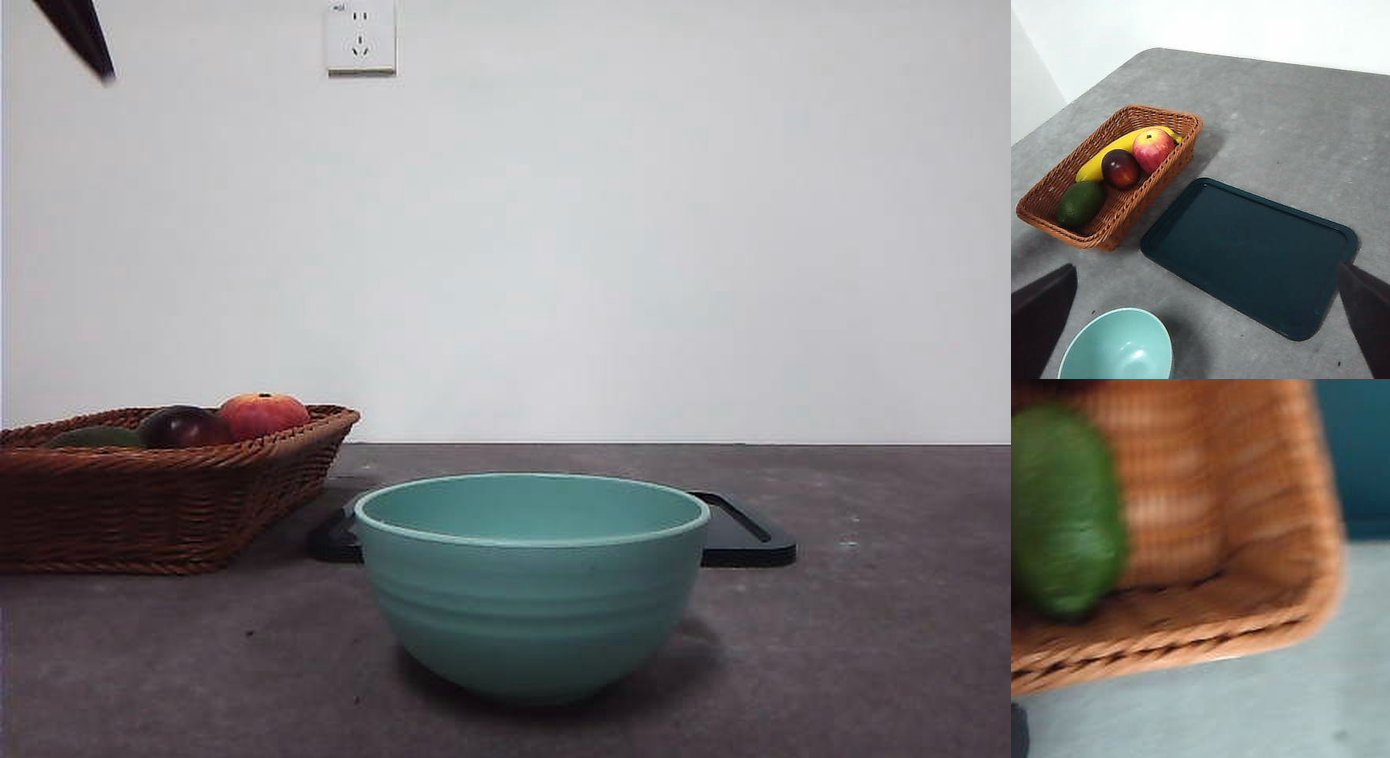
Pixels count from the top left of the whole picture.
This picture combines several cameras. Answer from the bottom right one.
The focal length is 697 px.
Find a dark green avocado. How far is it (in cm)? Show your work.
Location: (1060, 507)
Opposite edges: (1040, 403), (1073, 618)
Span in the image = √((1073 − 1040)² + (618 − 403)²) = 218 px
Real span ≈ 8.6 cm
Distance from the camera = focal length × real span / span in the image = 697 × 8.6 / 218 = 27.5 cm
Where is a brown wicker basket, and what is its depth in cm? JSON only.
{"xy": [1305, 526], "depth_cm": 29.5}
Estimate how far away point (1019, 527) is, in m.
0.263
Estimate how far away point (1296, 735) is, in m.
0.336
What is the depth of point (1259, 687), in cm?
33.4
